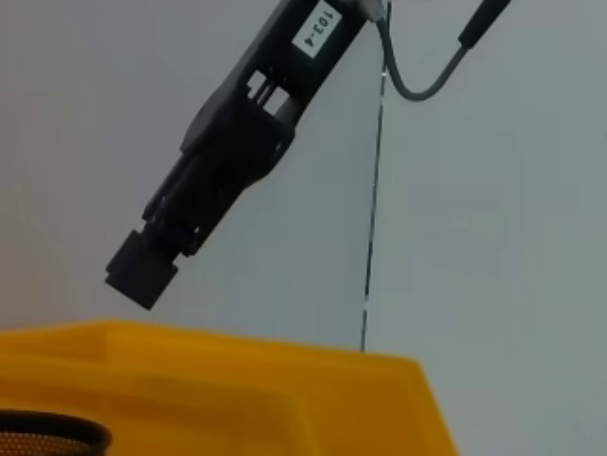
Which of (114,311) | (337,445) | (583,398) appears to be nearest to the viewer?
(337,445)

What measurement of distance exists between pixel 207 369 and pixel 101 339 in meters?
0.063

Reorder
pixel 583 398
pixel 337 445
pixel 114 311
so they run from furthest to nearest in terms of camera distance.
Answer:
pixel 583 398 → pixel 114 311 → pixel 337 445

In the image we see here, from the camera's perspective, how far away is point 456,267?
881 mm

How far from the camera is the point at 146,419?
46.8 centimetres

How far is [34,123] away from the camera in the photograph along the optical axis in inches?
23.84

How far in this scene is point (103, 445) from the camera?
0.409 m

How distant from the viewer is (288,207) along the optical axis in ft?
2.675

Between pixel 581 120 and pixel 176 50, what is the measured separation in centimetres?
31.0

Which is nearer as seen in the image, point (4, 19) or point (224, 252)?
point (4, 19)

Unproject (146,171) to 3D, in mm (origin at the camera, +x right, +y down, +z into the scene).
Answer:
(-91, -33, 683)

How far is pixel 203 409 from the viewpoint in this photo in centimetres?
45.5

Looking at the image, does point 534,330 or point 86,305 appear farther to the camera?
point 534,330

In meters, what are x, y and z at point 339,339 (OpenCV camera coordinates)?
(0.028, 0.087, 0.891)

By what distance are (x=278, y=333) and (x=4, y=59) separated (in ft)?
1.006

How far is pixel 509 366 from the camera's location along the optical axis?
0.860 m

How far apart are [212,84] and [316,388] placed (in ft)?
0.786

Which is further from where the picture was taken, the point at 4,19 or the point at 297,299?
the point at 297,299

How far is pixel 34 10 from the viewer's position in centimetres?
60.2

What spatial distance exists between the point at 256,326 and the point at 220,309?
1.83 inches

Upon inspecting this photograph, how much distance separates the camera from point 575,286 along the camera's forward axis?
0.837 m

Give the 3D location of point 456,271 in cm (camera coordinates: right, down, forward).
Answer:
(11.8, 3.3, 88.1)

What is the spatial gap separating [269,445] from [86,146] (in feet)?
0.836
